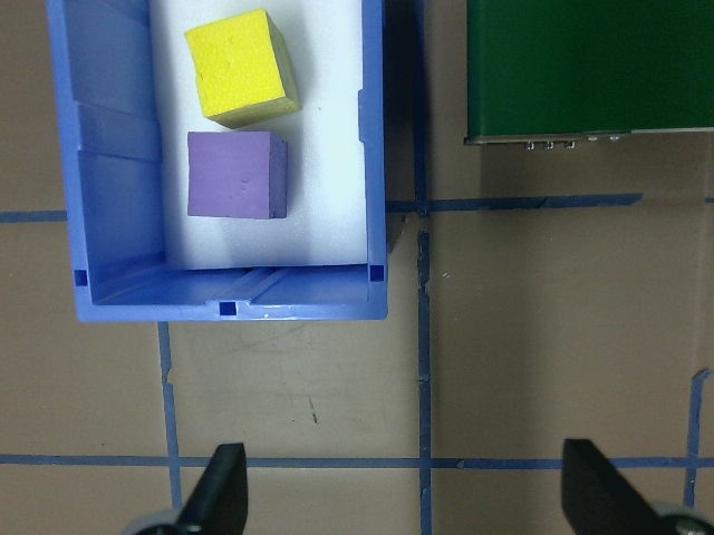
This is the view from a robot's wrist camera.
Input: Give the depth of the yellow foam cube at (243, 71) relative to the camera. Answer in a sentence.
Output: The yellow foam cube at (243, 71) appears at a camera distance of 34.5 cm.
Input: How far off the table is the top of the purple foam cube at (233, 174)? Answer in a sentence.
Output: The top of the purple foam cube at (233, 174) is 9.3 cm above the table.
